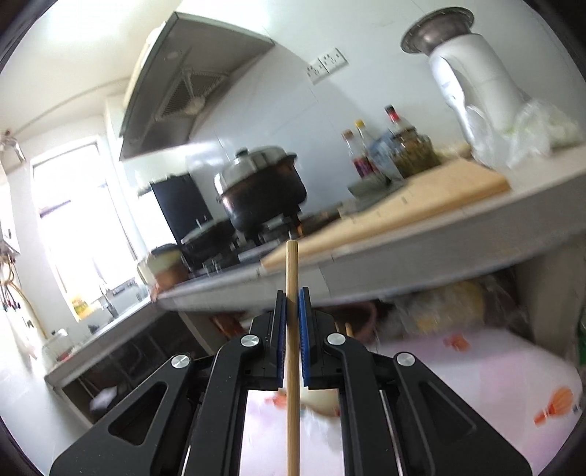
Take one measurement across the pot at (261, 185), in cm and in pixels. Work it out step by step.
Physical size ~ 24.8 cm
Edge pixels: (221, 203), (296, 170)
Size in the image = sqrt((296 - 221)**2 + (203 - 170)**2) = 82 px
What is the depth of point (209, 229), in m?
0.885
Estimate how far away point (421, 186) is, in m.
0.359
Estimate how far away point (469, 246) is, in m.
0.212
